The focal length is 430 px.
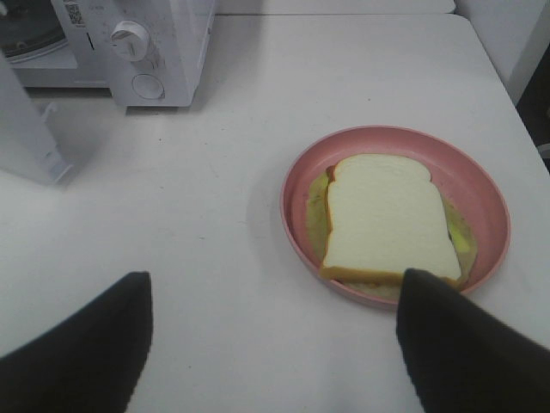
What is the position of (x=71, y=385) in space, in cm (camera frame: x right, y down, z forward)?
(-3.5, 3.3, 7.4)

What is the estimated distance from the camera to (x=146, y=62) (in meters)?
0.47

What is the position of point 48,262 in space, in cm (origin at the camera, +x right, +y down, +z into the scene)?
(-21.0, 6.8, 40.2)

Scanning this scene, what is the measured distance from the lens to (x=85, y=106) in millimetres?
551

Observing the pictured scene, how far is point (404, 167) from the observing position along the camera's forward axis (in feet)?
1.33

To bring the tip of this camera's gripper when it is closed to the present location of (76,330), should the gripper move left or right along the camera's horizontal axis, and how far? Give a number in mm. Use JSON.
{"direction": "left", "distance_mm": 39}

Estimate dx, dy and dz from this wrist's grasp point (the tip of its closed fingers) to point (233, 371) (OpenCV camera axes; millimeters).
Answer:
(-32, 108, 212)

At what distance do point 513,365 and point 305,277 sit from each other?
315mm

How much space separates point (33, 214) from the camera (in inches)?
17.29

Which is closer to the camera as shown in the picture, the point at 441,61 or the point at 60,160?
the point at 60,160

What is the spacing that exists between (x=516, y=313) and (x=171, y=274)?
0.30 meters

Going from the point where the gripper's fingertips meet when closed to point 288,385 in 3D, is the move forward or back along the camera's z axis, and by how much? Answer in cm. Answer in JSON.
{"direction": "forward", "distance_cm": 20.5}

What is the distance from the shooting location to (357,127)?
463 mm

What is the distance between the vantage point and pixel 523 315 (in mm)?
357

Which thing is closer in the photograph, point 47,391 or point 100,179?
point 47,391

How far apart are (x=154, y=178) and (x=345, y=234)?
0.739 feet

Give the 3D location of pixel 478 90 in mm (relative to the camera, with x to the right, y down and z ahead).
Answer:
(260, -126, 554)

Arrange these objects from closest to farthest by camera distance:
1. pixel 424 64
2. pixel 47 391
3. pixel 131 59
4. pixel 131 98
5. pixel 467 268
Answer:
1. pixel 47 391
2. pixel 467 268
3. pixel 131 59
4. pixel 131 98
5. pixel 424 64

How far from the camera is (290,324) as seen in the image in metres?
0.35

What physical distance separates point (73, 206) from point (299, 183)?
0.765ft

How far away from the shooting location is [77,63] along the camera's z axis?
478 millimetres

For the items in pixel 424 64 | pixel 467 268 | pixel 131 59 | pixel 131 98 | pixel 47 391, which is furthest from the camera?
pixel 424 64

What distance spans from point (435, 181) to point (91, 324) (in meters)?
0.41

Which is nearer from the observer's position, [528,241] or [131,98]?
[528,241]

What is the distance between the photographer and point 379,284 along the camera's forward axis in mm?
354

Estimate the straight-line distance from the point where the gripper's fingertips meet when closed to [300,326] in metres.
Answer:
0.25

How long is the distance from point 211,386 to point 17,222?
26.2 cm
